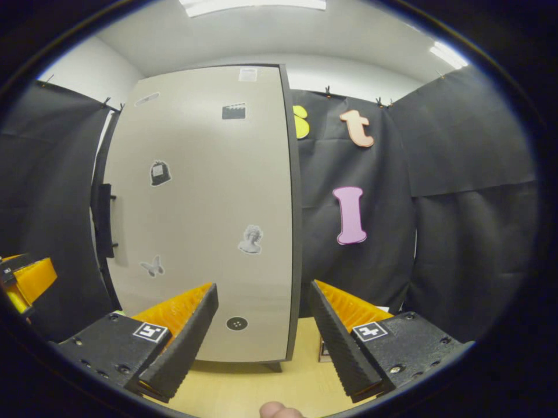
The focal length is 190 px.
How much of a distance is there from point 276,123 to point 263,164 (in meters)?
0.093

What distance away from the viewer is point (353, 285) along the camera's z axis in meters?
0.804

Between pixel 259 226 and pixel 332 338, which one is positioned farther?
pixel 259 226

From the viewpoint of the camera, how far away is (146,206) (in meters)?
0.251

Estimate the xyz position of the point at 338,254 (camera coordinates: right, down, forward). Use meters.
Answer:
(0.281, 0.238, 0.815)

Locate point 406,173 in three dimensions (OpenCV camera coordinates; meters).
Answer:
(0.734, -0.230, 0.873)

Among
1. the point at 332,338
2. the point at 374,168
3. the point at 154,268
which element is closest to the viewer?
the point at 332,338

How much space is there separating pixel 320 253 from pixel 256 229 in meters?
0.607

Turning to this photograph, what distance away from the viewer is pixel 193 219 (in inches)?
10.39

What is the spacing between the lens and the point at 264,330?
0.875 feet

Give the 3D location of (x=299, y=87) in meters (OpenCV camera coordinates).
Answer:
(0.147, -0.832, 0.897)

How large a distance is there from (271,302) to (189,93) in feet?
1.551

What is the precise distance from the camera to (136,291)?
235 mm

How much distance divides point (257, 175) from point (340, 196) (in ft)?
2.117

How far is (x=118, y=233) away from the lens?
0.780 ft

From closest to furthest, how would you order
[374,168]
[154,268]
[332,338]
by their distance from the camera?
[332,338] < [154,268] < [374,168]

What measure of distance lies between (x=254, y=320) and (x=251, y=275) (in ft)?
0.325

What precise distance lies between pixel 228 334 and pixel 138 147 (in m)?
0.427

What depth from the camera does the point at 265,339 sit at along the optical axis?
265 mm

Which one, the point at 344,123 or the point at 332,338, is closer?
the point at 332,338

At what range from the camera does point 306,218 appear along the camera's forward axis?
2.703ft

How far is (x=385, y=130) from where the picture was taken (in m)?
0.891

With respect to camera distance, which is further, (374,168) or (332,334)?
(374,168)
